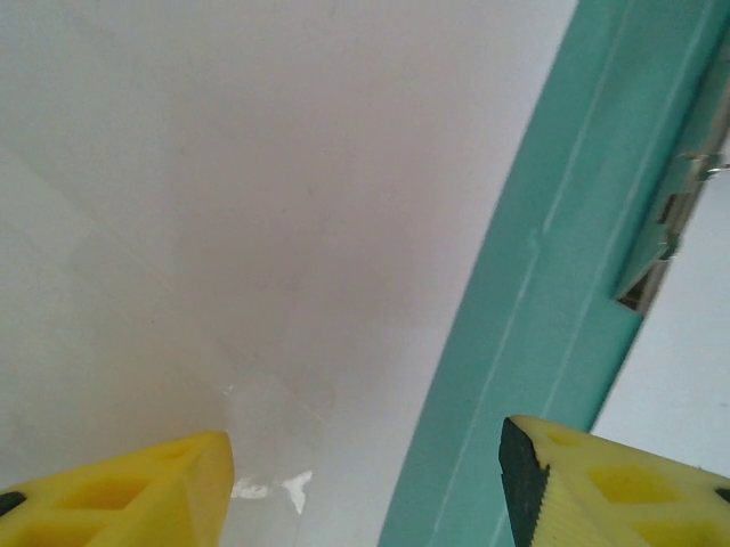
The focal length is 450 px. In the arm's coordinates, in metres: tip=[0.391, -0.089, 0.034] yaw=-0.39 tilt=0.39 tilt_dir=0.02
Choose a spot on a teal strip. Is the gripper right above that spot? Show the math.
Teal strip: at (570, 285)
Going straight down, the gripper lands at: (339, 396)
Error right in the picture ≈ 0.066 m
Error up in the picture ≈ 0.022 m
Picture right, in the arm's axes = (cos(yaw), sin(yaw)) = (cos(-0.39), sin(-0.39)) = (0.925, -0.380)
Picture up, in the arm's axes = (-sin(yaw), cos(yaw)) = (0.380, 0.925)
Move = error right × picture right + error up × picture up = 0.066 × (0.925, -0.380) + 0.022 × (0.380, 0.925) = (0.069, -0.005) m
Goal = tip + move = (0.391, -0.089) + (0.069, -0.005) = (0.460, -0.094) m
Distance to move = √(0.069² + (-0.005)²) = 0.069 m
Lined up (within 0.02 m)? 0.069 ≥ 0.02, so no
